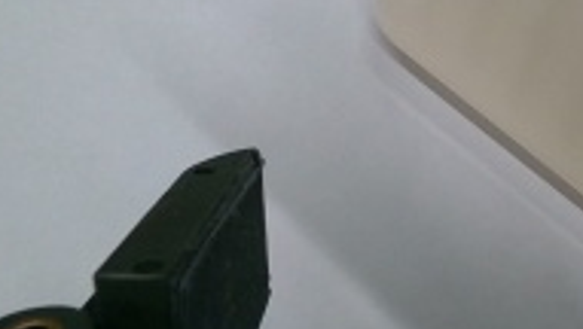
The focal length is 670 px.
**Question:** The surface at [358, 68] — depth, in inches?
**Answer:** approximately 7.3 inches

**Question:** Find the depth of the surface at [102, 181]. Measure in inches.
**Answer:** approximately 6.4 inches

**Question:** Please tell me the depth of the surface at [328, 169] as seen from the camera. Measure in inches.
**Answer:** approximately 6.5 inches

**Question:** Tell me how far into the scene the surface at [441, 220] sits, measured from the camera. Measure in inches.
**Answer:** approximately 6.2 inches

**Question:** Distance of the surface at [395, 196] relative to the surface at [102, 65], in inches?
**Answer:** approximately 3.3 inches

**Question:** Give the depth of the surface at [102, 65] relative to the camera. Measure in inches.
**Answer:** approximately 7.2 inches

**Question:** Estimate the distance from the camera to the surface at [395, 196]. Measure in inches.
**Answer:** approximately 6.4 inches

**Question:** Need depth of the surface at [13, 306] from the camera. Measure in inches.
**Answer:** approximately 5.8 inches

